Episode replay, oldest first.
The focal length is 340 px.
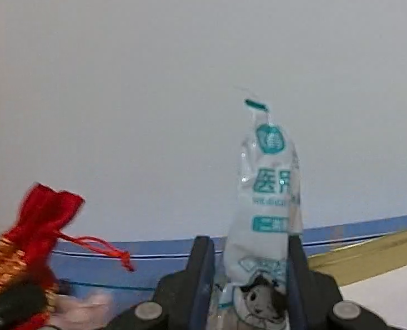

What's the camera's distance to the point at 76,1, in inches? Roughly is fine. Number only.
19
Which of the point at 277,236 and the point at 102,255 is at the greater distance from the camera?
point at 102,255
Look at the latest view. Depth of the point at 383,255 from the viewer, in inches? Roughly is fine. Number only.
12
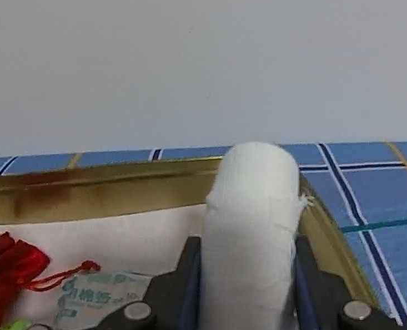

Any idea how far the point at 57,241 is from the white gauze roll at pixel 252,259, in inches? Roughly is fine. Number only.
7
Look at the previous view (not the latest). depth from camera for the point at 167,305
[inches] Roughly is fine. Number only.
3
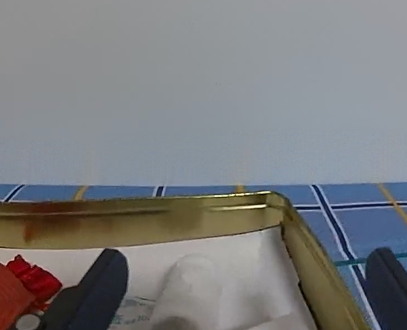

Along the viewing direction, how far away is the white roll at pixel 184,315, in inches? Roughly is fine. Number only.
6
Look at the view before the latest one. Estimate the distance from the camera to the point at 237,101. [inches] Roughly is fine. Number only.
12
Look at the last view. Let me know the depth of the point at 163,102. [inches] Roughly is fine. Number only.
13
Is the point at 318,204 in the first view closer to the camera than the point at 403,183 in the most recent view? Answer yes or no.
No.
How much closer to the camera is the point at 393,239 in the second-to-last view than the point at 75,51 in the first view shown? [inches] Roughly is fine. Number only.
11
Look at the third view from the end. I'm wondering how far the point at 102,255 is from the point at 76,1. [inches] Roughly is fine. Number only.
17
